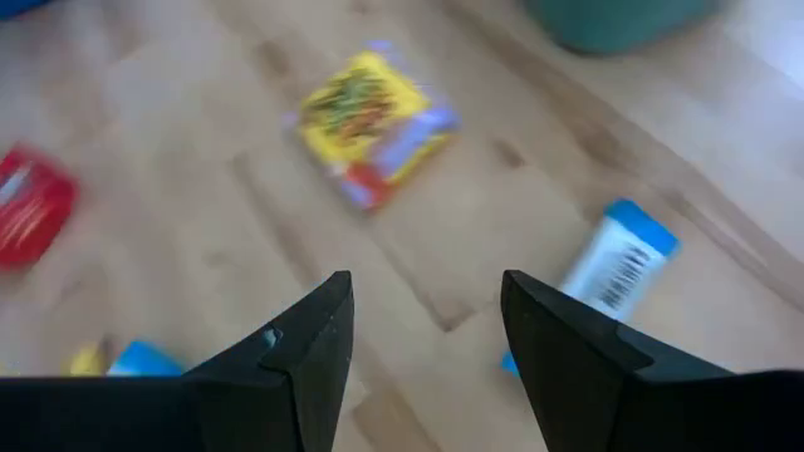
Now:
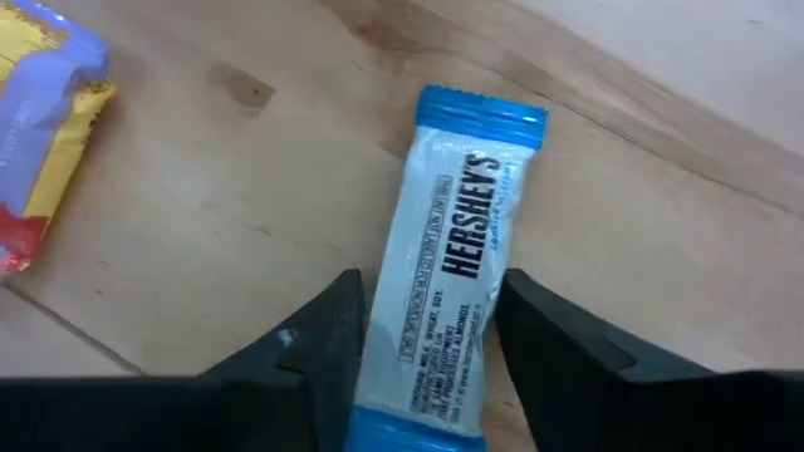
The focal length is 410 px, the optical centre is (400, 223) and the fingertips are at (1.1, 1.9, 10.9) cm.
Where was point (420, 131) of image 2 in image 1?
[607, 218]
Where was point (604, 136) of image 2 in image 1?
[717, 256]
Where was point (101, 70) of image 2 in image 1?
[445, 126]
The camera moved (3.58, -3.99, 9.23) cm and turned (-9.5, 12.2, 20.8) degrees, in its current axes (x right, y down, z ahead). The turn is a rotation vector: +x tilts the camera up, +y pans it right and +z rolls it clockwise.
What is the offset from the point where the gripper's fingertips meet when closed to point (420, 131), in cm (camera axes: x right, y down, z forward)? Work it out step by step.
In image 1: (607, 218)
Lens distortion: small
Corrected for the turn = (607, 218) rotated by (9.5, -12.2, -20.8) degrees = (486, 98)
Disparity in x = 486 − 420 = 66 px
Pixels from centre = 486 − 400 = 86 px
Depth = (focal length × move right − pixels from centre × move ahead) ÷ disparity = (410 × 3.58 − 86 × 9.23) ÷ 66 = (1467.8 − 793.78) ÷ 66 = 674.02 ÷ 66 = 10.2 cm
Right of the camera = (x − centre x) × depth ÷ focal length = (420 − 400) × 10.2 ÷ 410 = 0.5 cm
Down from the camera = (y − centre y) × depth ÷ focal length = (131 − 223) × 10.2 ÷ 410 = -2.3 cm
Offset = (right, down, depth) − fingertips = (0.5, -2.3, 10.2) − (1.1, 1.9, 10.9) = (-0.6, -4.2, -0.7) cm
Would the fingertips close on that exact spot? no
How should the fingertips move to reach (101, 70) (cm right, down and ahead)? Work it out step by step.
In image 1: (445, 126)
Lens distortion: small
Corrected for the turn = (445, 126) rotated by (9.5, -12.2, -20.8) degrees = (306, 56)
Disparity in x = 306 − 101 = 205 px
Pixels from centre = 306 − 400 = -94 px
Depth = (focal length × move right − pixels from centre × move ahead) ÷ disparity = (410 × 3.58 − (-94) × 9.23) ÷ 205 = (1467.8 − (-867.62)) ÷ 205 = 2335.42 ÷ 205 = 11.4 cm
Right of the camera = (x − centre x) × depth ÷ focal length = (101 − 400) × 11.4 ÷ 410 = -8.3 cm
Down from the camera = (y − centre y) × depth ÷ focal length = (70 − 223) × 11.4 ÷ 410 = -4.3 cm
Offset = (right, down, depth) − fingertips = (-8.3, -4.3, 11.4) − (1.1, 1.9, 10.9) = (-9.4, -6.2, 0.5) cm
Would the fingertips close on that exact spot? no
